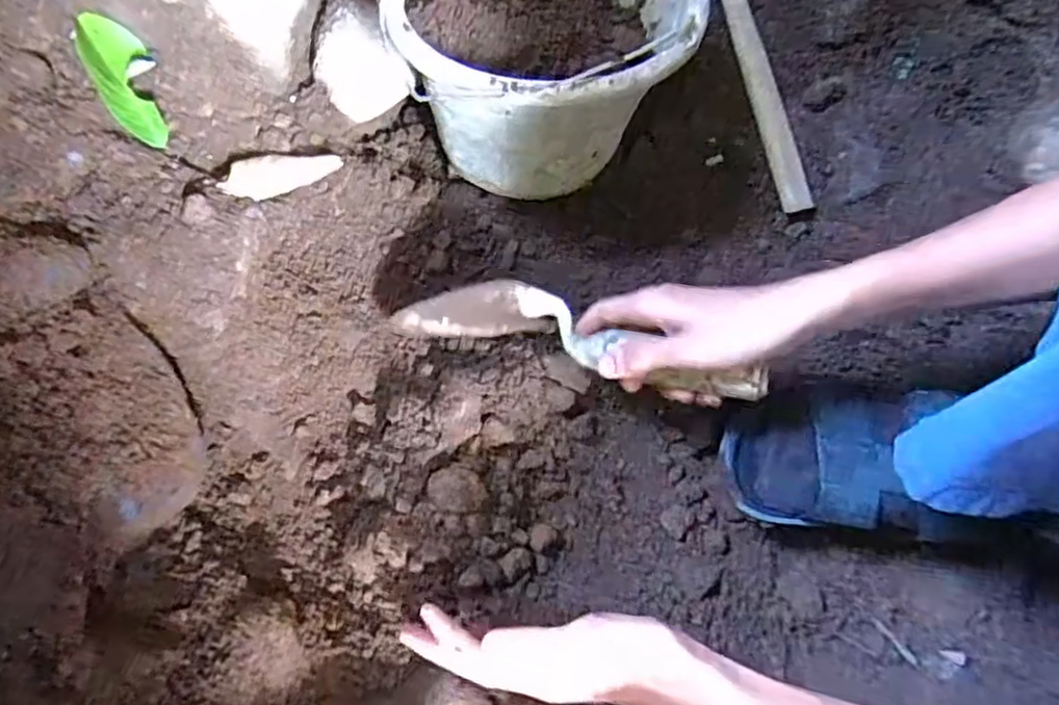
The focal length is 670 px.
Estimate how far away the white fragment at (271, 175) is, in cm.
56.6
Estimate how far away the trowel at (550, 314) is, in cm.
50.5
